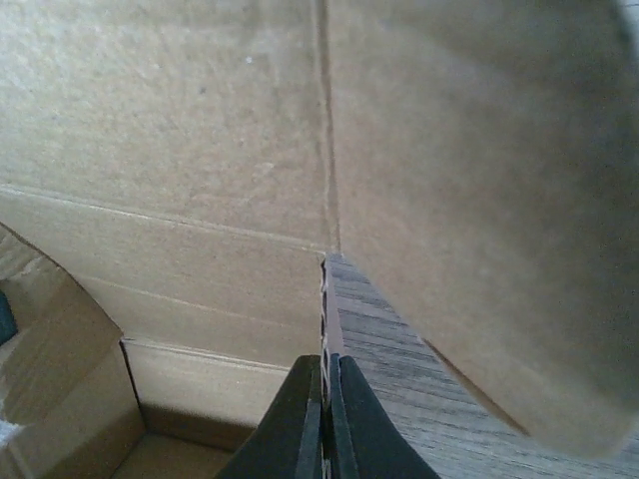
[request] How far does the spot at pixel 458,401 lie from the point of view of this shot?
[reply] 17.6 centimeters
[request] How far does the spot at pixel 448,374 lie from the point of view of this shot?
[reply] 18.2 centimeters
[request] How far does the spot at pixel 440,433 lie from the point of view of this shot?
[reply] 17.3 centimeters
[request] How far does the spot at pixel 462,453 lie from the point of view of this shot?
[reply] 16.7 centimeters
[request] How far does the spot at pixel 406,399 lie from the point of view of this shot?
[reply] 18.3 centimeters
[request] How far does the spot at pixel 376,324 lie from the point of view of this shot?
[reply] 20.2 centimeters
